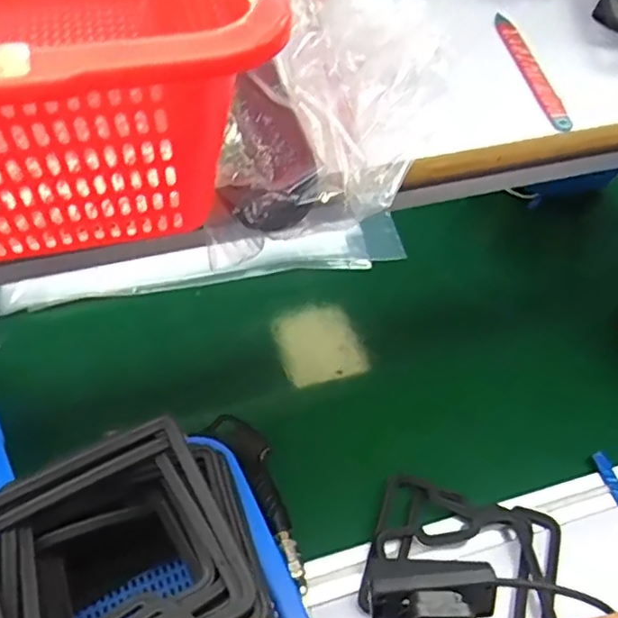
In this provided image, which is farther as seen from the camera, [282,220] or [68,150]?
[282,220]

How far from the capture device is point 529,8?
49.3 cm

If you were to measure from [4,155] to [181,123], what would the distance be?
0.067 metres

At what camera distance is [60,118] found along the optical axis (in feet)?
0.756

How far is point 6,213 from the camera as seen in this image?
0.265 meters

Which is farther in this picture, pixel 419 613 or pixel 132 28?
pixel 132 28

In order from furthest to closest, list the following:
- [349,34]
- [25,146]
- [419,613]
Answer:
[349,34] > [419,613] > [25,146]

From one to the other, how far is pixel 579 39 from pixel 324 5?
21.2 cm

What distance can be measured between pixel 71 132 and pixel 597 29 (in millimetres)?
403

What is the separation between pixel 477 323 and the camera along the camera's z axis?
3.449 feet

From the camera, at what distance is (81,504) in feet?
1.405

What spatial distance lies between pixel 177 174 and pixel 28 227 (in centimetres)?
7.1

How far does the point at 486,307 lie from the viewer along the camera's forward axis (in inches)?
40.62

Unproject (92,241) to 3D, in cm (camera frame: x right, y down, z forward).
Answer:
(-10.4, -3.2, 29.8)

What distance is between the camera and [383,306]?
44.05 inches

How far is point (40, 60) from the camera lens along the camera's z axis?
0.200 m

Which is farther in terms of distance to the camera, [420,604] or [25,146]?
[420,604]

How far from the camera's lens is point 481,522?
1.939 feet

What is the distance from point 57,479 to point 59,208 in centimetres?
22.5

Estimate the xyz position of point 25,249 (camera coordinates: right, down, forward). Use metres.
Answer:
(-0.132, -0.027, 0.290)

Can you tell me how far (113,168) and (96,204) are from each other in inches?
0.93

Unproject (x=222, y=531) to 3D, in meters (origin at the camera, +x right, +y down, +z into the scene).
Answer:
(-0.057, 0.148, 0.399)

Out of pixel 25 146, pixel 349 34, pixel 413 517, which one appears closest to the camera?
pixel 25 146
